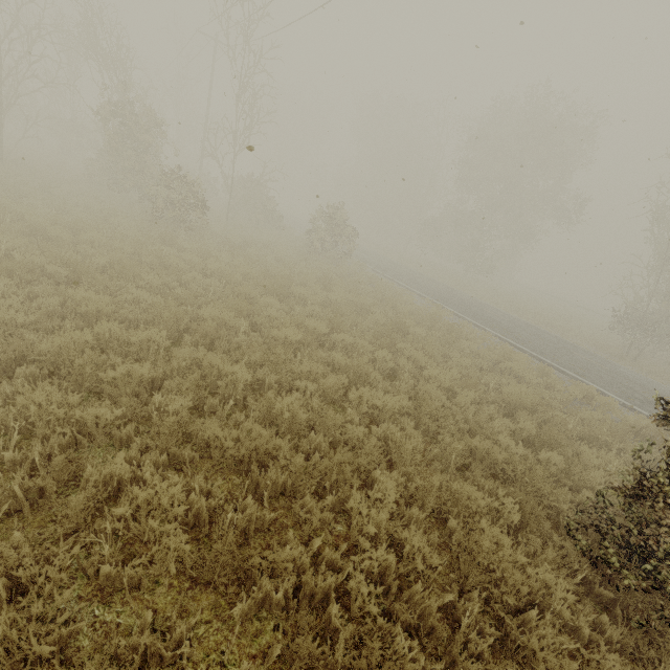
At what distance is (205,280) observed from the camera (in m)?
9.55

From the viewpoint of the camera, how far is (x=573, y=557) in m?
4.16

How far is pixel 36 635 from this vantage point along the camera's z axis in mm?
2328

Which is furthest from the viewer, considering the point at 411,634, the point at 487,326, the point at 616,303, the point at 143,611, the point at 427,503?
the point at 616,303

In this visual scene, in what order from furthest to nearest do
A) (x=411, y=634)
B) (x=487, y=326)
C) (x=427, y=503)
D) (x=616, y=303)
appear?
(x=616, y=303) → (x=487, y=326) → (x=427, y=503) → (x=411, y=634)

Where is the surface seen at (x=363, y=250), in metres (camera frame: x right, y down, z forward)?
(2.48, -7.26, 28.84)

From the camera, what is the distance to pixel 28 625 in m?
2.17

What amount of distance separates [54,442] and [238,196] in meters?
24.9

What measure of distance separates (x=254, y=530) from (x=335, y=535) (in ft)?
3.04

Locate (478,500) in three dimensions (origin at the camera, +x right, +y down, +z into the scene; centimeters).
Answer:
(188, 217, 438)

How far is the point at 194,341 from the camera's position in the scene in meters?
6.35

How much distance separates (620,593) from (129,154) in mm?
20820

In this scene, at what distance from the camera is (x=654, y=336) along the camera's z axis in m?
18.7

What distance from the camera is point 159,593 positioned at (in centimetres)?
288

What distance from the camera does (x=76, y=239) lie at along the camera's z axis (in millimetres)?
9711

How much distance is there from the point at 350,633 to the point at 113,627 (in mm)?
1773

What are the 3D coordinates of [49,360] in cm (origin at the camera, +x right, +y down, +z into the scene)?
(-393, 35, 462)

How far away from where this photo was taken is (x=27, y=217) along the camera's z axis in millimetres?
9250

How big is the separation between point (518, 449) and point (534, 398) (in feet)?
7.86

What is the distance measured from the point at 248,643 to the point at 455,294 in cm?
2091

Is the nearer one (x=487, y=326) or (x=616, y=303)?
(x=487, y=326)

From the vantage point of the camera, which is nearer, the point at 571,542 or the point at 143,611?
the point at 143,611

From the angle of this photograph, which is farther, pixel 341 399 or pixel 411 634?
pixel 341 399
